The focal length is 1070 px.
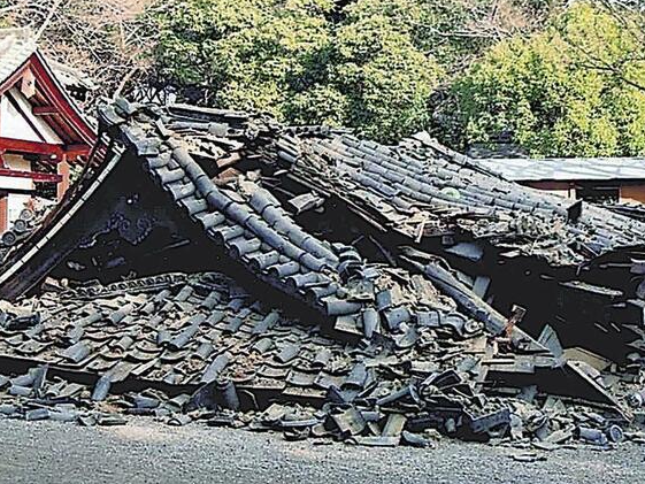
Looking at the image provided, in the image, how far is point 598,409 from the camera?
8151 millimetres

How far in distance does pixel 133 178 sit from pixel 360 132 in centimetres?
1667

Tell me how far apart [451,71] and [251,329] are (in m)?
20.7

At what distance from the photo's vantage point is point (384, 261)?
31.5ft

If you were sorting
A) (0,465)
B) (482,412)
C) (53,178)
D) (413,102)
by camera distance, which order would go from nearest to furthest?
1. (0,465)
2. (482,412)
3. (53,178)
4. (413,102)

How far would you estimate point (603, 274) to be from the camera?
9.50m

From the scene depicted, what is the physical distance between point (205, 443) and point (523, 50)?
19.7 metres

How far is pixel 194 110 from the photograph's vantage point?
36.9 feet

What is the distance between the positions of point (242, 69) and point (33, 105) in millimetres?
6944

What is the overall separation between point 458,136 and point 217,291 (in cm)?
1901

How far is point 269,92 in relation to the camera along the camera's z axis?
91.0 ft

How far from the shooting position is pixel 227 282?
31.7 ft

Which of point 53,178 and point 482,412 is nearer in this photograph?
point 482,412

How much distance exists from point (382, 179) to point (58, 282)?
138 inches

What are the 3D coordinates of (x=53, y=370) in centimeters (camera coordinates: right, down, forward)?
(-225, 107, 889)

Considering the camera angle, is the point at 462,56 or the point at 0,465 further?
the point at 462,56

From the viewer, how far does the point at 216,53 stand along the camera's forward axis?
27887 mm

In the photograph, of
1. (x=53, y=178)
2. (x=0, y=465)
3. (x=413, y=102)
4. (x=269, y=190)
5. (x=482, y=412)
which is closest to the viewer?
(x=0, y=465)

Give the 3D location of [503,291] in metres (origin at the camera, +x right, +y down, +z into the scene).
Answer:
(1.66, 0.45, 9.87)

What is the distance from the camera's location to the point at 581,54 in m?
23.7

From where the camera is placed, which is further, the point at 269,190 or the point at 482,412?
the point at 269,190

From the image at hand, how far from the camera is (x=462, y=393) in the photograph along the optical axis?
7692 millimetres

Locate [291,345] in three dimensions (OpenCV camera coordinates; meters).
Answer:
(-0.25, 0.83, 8.58)
